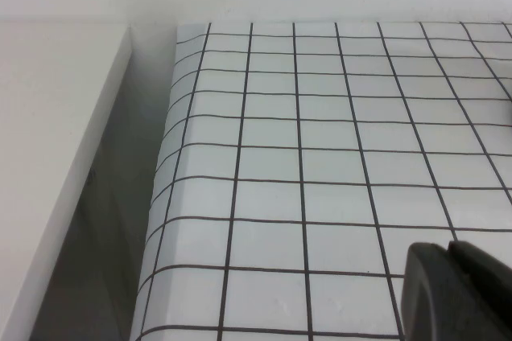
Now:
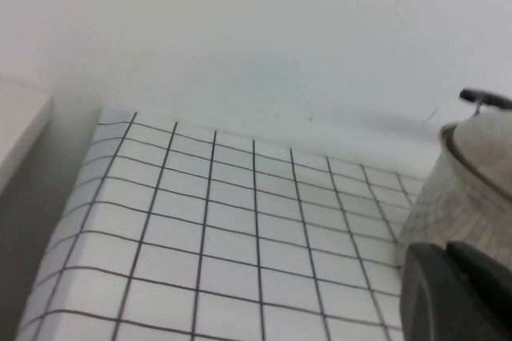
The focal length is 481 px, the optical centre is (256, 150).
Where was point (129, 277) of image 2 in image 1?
[234, 180]
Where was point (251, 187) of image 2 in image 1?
[341, 73]
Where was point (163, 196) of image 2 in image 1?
[253, 99]
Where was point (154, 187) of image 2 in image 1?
[242, 93]
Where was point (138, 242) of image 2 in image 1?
[237, 146]
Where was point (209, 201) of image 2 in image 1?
[299, 95]
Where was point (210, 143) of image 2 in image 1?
[290, 37]
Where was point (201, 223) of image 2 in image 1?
[295, 119]
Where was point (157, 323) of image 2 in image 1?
[269, 217]
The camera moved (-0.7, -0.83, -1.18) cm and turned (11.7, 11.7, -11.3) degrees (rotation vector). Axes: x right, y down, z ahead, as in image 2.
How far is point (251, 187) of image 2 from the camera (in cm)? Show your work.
In image 1: (341, 73)
Lens distortion: small
With the camera's turn undone = (341, 73) rotated by (-11.7, -11.7, 11.3) degrees = (245, 180)
Shift in y = 180 - 187 = -7 px, too small to triangulate
Depth ≈ 49.9 cm
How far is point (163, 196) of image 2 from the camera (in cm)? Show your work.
In image 1: (253, 99)
Lens distortion: small
With the camera's turn undone = (253, 99) rotated by (-11.7, -11.7, 11.3) degrees = (154, 188)
Shift in x = 154 - 163 = -9 px, too small to triangulate
Depth ≈ 44.2 cm
